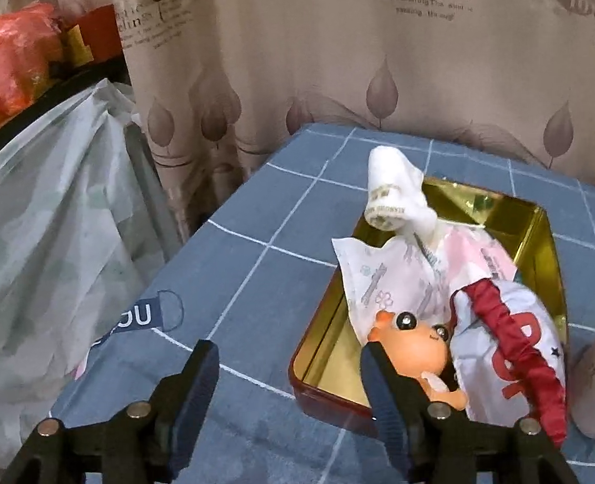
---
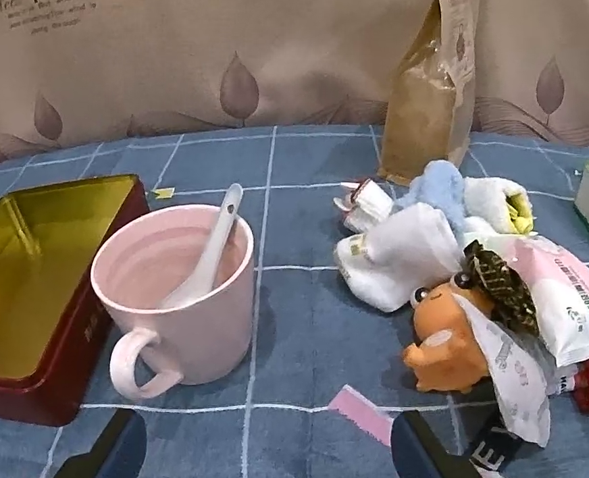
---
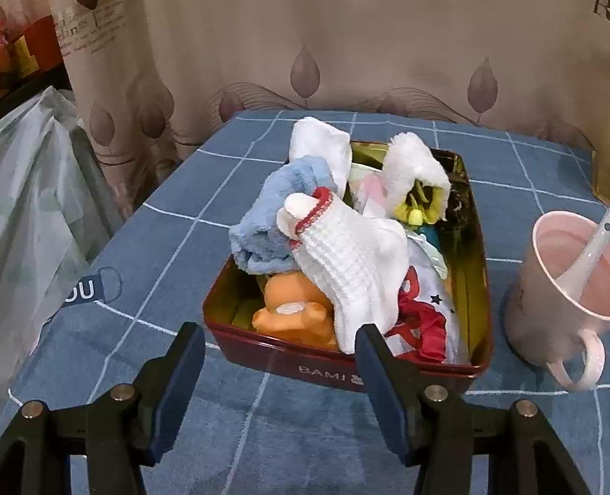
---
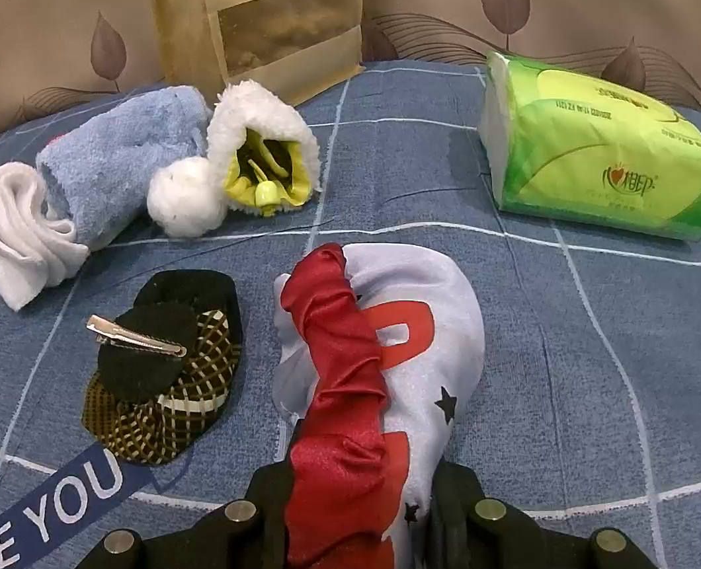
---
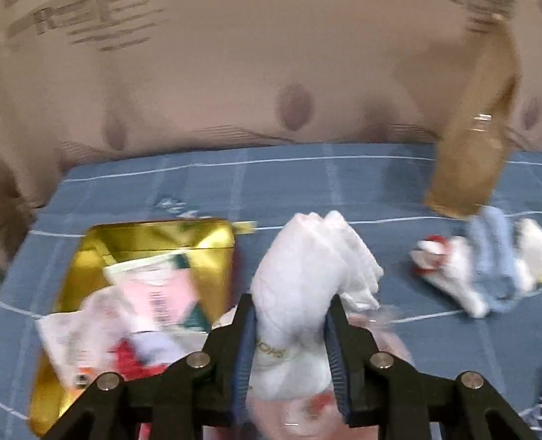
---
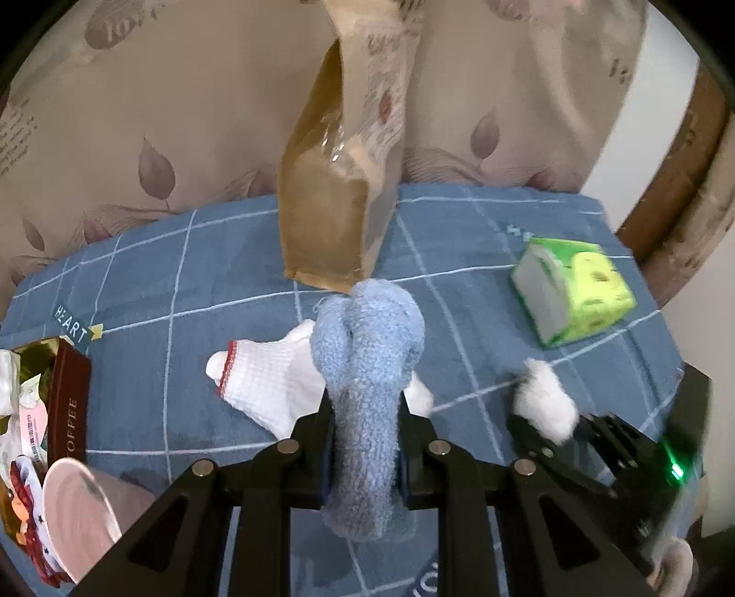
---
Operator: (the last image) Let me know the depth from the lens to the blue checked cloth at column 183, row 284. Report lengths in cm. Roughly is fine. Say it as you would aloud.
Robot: Twenty-four centimetres
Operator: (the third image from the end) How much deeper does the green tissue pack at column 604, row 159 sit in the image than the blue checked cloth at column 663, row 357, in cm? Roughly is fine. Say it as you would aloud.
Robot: Three centimetres
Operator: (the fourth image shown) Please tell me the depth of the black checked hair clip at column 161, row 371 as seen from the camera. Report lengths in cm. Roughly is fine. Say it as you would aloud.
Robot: Fourteen centimetres
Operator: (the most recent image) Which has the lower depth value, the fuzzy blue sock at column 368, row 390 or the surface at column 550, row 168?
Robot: The fuzzy blue sock at column 368, row 390
